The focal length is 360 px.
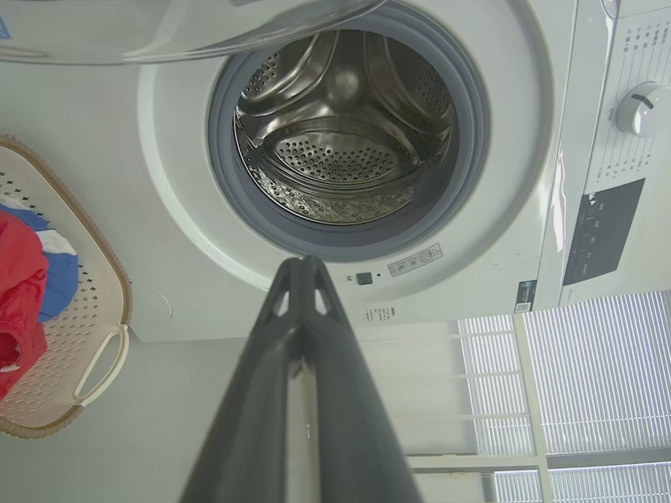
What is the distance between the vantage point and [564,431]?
1577mm

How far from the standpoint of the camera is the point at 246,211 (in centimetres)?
51.0

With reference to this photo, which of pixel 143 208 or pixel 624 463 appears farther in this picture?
pixel 624 463

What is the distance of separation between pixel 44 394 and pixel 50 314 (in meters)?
0.103

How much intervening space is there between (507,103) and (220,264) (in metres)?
0.441

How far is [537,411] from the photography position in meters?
1.627

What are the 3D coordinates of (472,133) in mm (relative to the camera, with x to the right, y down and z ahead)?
(160, -140, 426)

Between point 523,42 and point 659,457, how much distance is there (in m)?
1.869

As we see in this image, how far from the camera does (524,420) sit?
162.6 cm

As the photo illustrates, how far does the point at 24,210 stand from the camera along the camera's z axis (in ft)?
1.349

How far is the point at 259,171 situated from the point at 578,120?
404 mm

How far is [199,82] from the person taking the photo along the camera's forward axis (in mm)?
406

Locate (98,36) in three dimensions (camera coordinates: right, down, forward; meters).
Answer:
(-0.258, -0.235, 0.362)

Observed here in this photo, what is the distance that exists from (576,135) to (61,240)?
630 millimetres

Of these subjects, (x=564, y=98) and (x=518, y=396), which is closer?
(x=564, y=98)

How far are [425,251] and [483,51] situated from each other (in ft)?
0.866

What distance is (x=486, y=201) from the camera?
479 millimetres

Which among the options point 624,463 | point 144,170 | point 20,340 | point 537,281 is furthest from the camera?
point 624,463

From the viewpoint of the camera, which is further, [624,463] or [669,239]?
[624,463]

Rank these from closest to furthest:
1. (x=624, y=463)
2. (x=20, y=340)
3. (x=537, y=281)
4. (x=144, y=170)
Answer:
(x=20, y=340) → (x=144, y=170) → (x=537, y=281) → (x=624, y=463)

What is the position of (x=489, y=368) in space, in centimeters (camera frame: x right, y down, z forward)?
(72.5, 55.8, 174.5)

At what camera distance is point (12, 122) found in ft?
1.386

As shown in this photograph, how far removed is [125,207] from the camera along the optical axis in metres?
0.491
